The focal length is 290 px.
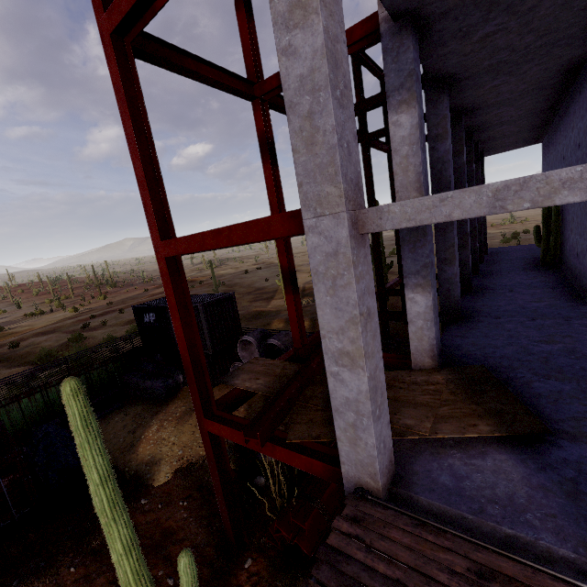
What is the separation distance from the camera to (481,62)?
828cm

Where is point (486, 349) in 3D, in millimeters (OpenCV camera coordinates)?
(5227, 1527, 7945)

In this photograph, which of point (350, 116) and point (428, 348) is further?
point (428, 348)

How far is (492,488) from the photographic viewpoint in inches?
160

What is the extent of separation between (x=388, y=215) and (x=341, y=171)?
732 mm

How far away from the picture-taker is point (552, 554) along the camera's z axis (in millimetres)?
3297

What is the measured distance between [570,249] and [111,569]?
64.1 ft

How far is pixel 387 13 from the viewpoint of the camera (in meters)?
6.02

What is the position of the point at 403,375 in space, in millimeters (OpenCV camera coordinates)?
(2610, 1955, 6988)

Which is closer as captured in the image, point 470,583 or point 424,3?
point 470,583

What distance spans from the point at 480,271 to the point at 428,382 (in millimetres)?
13890

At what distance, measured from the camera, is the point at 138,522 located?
8961 millimetres

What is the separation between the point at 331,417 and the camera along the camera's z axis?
586 cm

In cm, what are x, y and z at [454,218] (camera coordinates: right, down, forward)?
(167, -77, 304)

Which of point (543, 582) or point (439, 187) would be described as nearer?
point (543, 582)

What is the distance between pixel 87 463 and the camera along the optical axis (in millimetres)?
3770

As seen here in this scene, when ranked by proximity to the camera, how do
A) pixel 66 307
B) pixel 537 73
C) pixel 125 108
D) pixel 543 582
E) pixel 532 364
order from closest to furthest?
pixel 543 582, pixel 125 108, pixel 532 364, pixel 537 73, pixel 66 307

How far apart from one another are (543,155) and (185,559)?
99.5 ft

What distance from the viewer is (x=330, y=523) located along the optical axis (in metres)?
7.10

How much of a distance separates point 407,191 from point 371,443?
5309 millimetres

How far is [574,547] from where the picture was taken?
3.23 m

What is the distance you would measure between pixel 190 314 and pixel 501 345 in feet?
26.9

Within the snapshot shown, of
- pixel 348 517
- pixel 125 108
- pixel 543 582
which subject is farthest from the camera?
pixel 125 108
